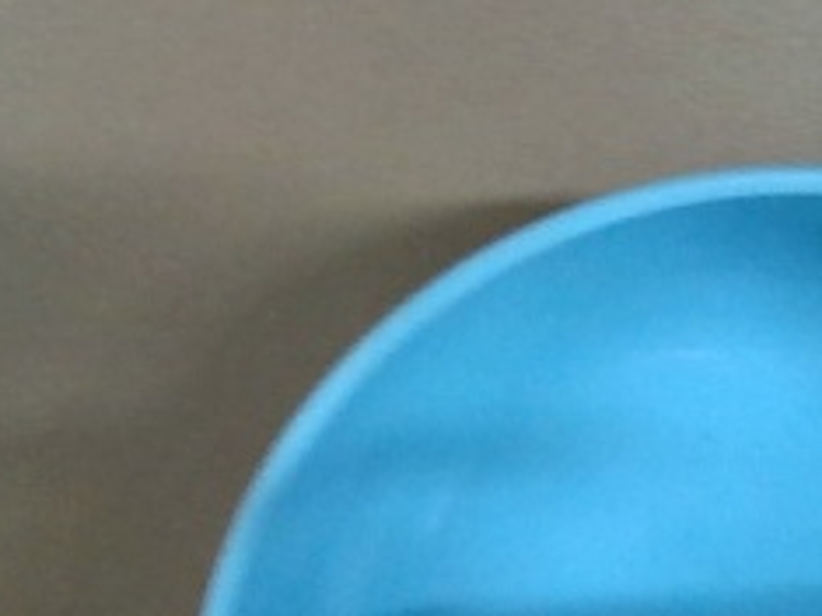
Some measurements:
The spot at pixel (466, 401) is 0.017 m above the tabletop.
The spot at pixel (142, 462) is 0.000 m above the tabletop.
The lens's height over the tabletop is 0.201 m.
